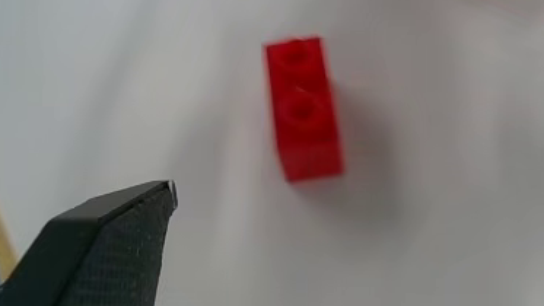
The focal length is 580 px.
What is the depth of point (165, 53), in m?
0.18
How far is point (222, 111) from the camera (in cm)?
17.2
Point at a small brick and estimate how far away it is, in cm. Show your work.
Position in the image: (304, 107)
Edge pixels: (291, 39), (314, 180)
Span in pixels = sqrt((314 - 291)**2 + (180 - 39)**2) = 143 px
Physical span ~ 3.9 cm
Depth = focal length * physical span / span in pixels = 580 * 3.9 / 143 = 15.8 cm
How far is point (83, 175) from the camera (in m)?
0.17
